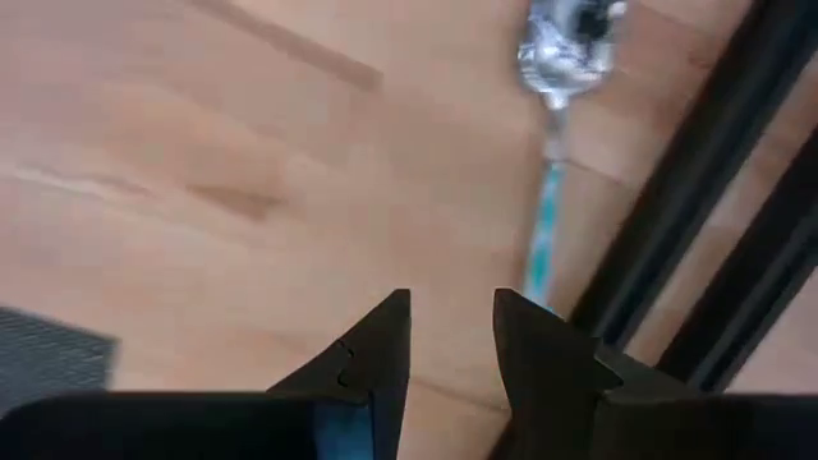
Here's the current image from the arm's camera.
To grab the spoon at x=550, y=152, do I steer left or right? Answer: right
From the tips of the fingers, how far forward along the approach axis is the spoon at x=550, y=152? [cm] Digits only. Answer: 8.9
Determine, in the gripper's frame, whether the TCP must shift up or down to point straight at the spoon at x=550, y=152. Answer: up
